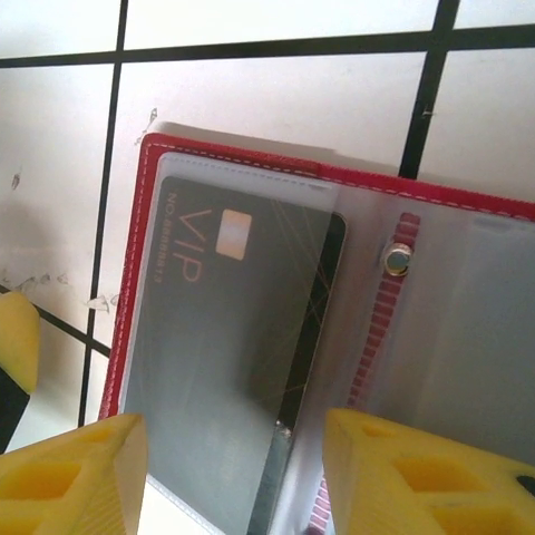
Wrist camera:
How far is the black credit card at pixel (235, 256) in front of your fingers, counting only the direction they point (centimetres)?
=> roughly 3.0 cm
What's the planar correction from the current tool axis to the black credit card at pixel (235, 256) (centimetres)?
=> right 0.1 cm, up 2.8 cm
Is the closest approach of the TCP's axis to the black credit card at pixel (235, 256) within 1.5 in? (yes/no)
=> yes
